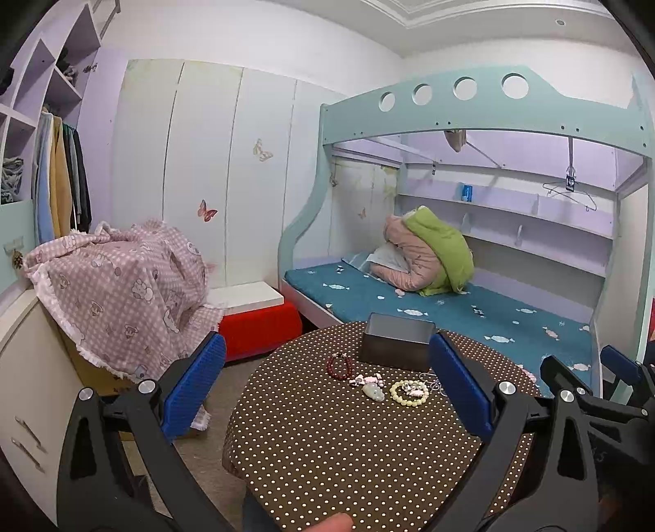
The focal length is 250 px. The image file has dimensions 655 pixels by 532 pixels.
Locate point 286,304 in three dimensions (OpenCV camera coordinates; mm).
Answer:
(-247, 246, 1482)

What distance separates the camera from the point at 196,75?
1034 millimetres

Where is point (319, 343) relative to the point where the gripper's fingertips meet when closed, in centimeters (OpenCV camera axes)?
(-1.8, 13.7, 39.2)

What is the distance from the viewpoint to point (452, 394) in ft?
0.266

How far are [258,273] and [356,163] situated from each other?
114.1 cm

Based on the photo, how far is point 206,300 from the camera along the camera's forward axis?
4.239ft

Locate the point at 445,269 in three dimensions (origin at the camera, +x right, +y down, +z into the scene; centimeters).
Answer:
(74.4, 3.4, 147.6)

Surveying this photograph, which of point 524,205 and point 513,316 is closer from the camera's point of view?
point 513,316

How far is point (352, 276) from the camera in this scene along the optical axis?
1785 mm

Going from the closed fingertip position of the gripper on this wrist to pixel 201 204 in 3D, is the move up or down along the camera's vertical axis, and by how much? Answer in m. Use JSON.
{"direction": "up", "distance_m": 0.386}

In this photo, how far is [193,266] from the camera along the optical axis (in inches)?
43.52

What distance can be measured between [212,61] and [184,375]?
1760mm

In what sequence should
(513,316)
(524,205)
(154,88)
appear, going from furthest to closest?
(524,205)
(513,316)
(154,88)

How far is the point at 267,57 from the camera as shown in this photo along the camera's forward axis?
4.082 ft

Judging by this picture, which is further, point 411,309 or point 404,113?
point 411,309

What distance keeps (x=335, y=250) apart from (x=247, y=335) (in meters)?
0.986

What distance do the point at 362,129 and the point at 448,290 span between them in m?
1.182

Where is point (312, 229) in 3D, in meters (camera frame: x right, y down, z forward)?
(-0.115, -0.248, 1.826)

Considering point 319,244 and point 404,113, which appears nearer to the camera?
point 404,113

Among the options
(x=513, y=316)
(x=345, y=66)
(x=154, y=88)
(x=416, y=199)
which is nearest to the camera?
(x=154, y=88)

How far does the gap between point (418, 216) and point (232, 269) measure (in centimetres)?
128.5

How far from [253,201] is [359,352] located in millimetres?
1311

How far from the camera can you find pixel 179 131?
1.117m

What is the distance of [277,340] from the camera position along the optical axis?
57.67 inches

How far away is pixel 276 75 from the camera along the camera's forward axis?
1323 mm

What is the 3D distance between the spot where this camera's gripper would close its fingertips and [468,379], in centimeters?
7.7

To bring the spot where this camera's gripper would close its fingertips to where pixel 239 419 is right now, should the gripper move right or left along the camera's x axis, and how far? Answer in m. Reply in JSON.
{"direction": "left", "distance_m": 0.130}
